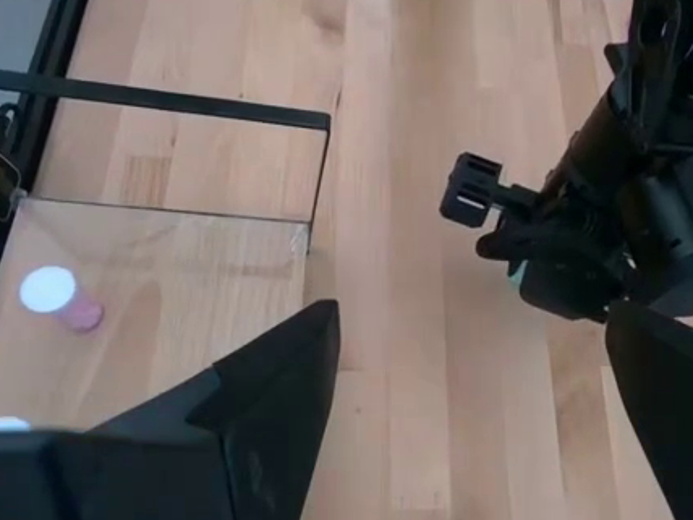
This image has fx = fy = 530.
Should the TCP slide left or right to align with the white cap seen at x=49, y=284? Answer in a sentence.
Relative to the gripper, the white cap seen at x=49, y=284 is on the left.
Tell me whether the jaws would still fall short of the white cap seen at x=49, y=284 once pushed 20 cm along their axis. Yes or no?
no
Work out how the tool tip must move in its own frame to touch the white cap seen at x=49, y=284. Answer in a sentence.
It's 21.3 cm to the left, 6.8 cm down and 16.4 cm forward.
